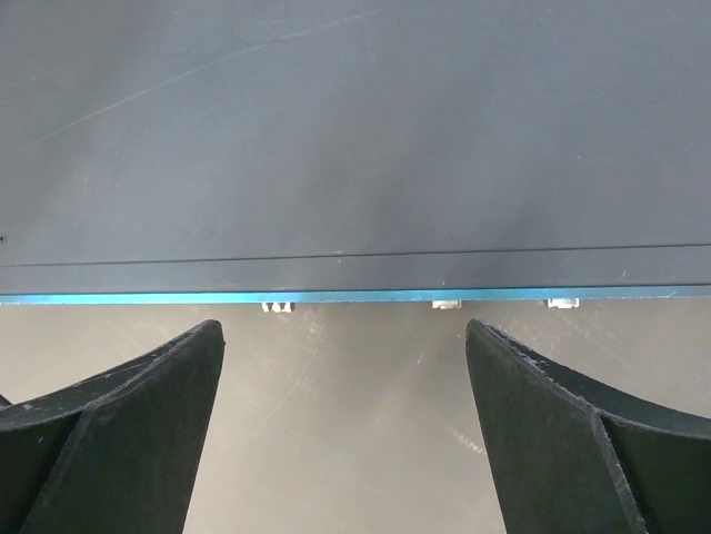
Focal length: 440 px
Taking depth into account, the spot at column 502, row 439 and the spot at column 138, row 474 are nine centimetres apart.
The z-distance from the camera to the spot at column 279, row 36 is twenty centimetres.
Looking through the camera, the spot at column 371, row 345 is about twenty-four centimetres away.
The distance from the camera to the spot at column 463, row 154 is nineteen centimetres.
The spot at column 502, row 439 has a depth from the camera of eleven centimetres.
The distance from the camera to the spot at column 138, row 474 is nine centimetres.
